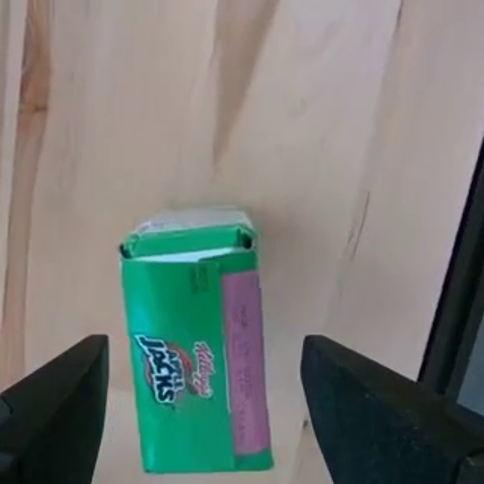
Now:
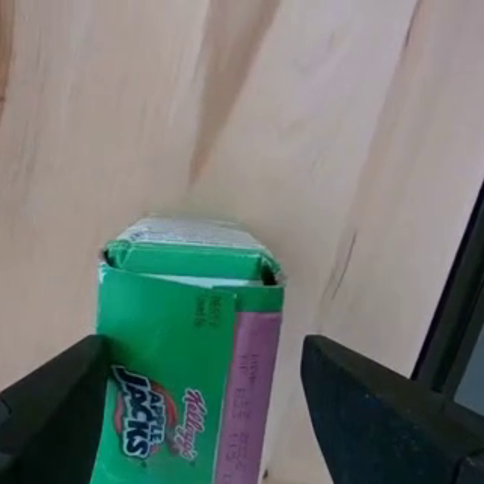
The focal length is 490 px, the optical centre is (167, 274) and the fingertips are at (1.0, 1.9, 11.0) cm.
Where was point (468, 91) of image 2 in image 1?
[459, 64]
